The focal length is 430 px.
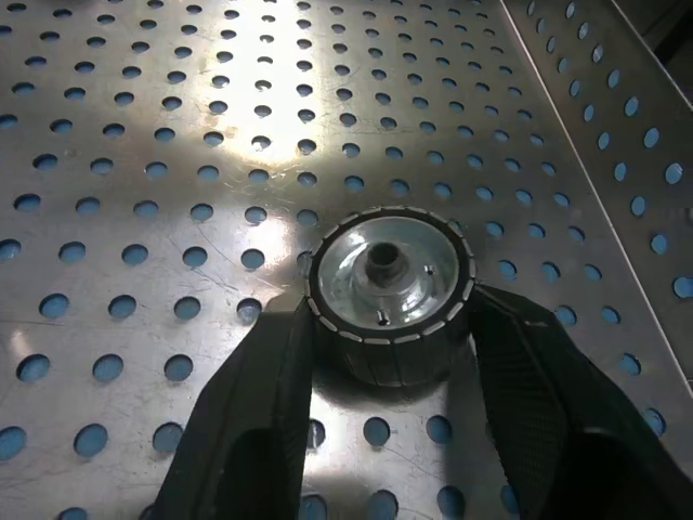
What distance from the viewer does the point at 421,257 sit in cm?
10.6

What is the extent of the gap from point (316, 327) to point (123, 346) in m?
0.044

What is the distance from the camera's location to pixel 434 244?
0.355 ft

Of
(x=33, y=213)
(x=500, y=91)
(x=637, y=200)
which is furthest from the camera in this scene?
(x=500, y=91)

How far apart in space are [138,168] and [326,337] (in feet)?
0.243

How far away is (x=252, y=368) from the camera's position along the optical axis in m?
0.079

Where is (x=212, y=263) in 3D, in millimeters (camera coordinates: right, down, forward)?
(-34, 0, 108)

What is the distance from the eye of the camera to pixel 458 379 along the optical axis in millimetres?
98

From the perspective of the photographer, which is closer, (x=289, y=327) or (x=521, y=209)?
(x=289, y=327)

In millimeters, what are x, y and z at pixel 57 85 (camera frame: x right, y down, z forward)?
(-91, -57, 132)

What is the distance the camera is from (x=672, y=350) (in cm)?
11.4

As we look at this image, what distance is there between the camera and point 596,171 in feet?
0.481

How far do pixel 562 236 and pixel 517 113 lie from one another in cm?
6.1

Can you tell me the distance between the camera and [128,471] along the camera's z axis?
8.2 cm

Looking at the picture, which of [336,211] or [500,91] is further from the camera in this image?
[500,91]

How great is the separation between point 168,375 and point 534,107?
161mm

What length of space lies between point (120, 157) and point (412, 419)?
107 millimetres

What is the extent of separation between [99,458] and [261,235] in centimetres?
6.2

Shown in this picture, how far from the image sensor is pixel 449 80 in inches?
6.61

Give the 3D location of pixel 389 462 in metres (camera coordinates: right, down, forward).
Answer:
(0.009, 0.041, 0.089)

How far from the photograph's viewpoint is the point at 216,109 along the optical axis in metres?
0.139

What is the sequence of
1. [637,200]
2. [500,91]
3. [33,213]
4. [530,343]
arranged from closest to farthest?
[530,343] < [33,213] < [637,200] < [500,91]

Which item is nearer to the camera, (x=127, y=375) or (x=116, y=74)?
(x=127, y=375)
